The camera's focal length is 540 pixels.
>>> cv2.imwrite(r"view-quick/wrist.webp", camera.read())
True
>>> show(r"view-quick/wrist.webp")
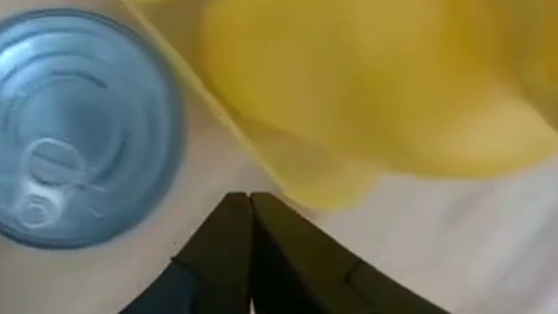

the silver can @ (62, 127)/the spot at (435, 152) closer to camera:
the spot at (435, 152)
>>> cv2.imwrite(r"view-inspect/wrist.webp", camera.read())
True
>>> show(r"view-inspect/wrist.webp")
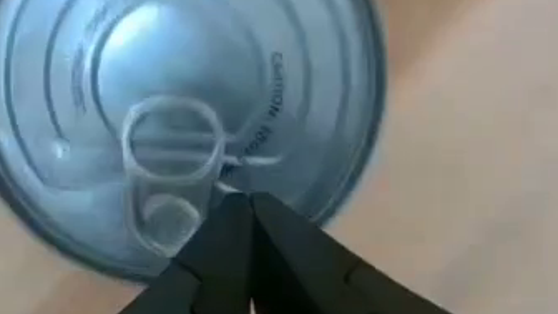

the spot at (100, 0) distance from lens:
11 cm
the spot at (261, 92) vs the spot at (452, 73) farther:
the spot at (452, 73)
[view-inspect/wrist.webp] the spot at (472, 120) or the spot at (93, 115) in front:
the spot at (93, 115)
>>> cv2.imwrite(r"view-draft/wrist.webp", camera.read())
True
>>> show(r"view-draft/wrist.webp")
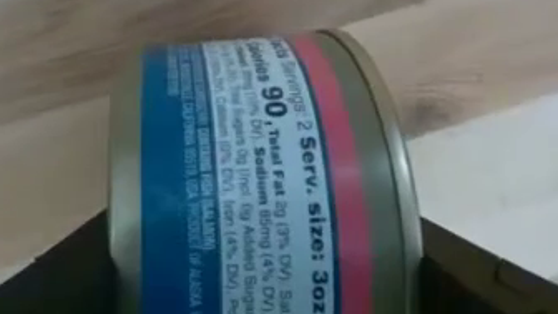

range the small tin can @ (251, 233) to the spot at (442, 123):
13 cm
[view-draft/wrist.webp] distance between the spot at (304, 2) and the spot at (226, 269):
9 cm
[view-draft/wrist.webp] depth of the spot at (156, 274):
7 cm
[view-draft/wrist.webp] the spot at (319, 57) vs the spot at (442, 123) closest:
the spot at (319, 57)
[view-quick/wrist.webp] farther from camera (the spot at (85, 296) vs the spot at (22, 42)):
the spot at (85, 296)
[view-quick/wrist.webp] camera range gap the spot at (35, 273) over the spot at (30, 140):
4 cm
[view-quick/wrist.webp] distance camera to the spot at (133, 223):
20 cm
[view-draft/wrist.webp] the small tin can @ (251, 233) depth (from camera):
7 cm
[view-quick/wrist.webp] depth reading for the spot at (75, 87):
18 cm
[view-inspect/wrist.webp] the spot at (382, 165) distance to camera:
15 cm
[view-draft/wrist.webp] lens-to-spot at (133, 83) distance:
9 cm
